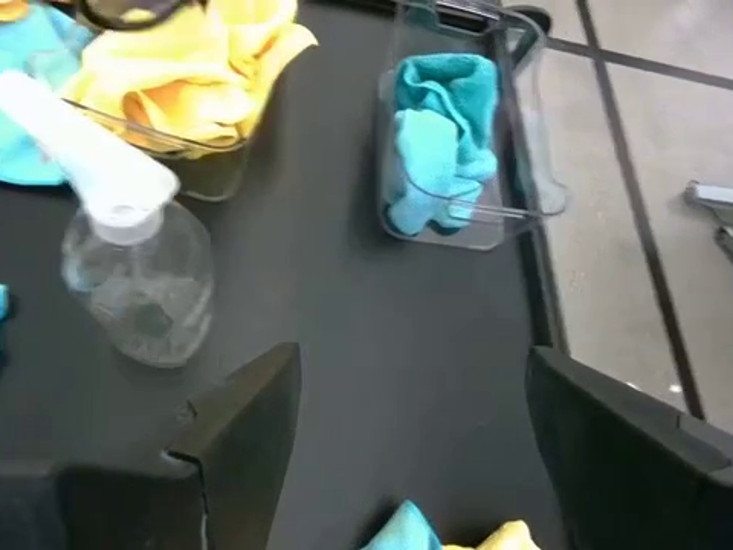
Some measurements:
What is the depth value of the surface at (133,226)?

About 233 mm.

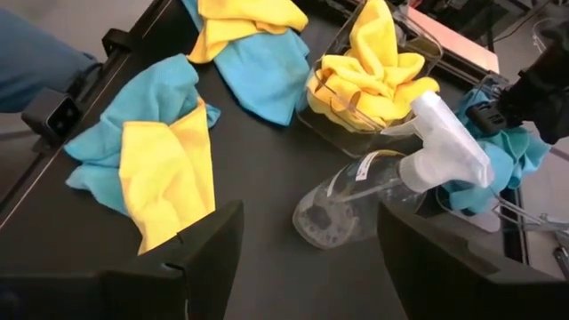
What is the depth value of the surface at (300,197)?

About 423 mm.

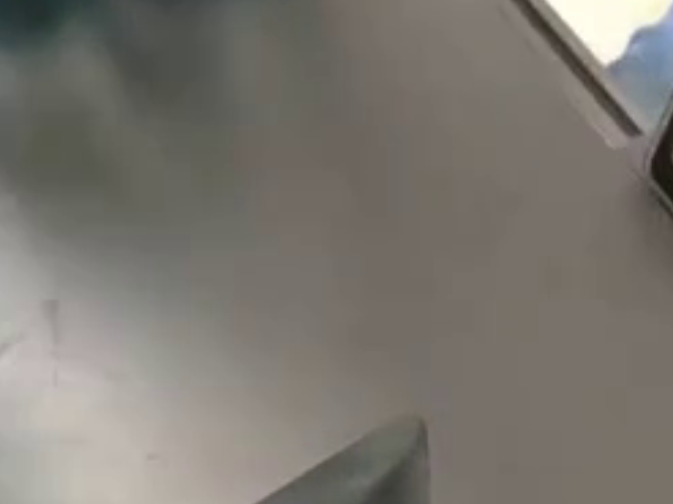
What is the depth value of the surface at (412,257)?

About 290 mm.

